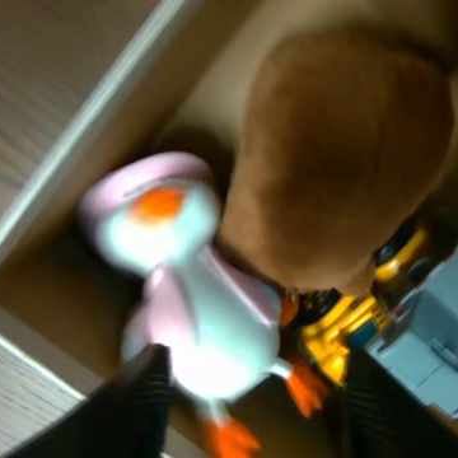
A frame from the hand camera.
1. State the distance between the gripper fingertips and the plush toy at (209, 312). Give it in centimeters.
6.5 cm
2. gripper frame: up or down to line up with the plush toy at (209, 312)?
down
